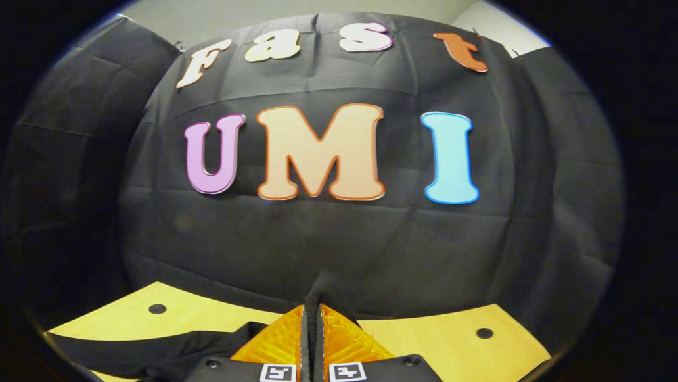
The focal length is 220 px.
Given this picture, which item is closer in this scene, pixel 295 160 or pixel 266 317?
pixel 266 317

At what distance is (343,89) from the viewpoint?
592mm

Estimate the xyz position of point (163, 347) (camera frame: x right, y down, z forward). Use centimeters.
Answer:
(-31.0, 30.6, 18.2)

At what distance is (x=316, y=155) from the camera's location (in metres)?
0.570

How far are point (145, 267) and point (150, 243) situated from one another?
0.469 ft

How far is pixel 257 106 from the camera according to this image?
24.09 inches

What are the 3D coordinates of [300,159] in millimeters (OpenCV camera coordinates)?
(-100, -99, 574)

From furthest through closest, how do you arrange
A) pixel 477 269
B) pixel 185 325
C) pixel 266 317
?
pixel 477 269, pixel 266 317, pixel 185 325

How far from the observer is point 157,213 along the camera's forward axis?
0.609 metres

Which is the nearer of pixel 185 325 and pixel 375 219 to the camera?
pixel 185 325

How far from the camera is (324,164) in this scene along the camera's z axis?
1.861ft

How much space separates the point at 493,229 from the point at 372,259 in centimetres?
38.1

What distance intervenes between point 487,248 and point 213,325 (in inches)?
29.58

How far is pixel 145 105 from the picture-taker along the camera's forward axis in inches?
27.87

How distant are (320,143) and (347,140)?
2.75 inches

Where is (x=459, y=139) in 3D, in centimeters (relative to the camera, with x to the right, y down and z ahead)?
(35.4, -18.3, 55.1)

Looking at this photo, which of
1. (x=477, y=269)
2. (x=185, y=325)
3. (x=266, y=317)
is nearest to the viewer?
(x=185, y=325)

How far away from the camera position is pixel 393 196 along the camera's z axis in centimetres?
54.8

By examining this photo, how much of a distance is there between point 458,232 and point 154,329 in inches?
31.33

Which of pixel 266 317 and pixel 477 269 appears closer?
pixel 266 317

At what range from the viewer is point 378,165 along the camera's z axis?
56.0cm

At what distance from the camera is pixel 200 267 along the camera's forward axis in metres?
0.566

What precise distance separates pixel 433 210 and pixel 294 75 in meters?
0.627
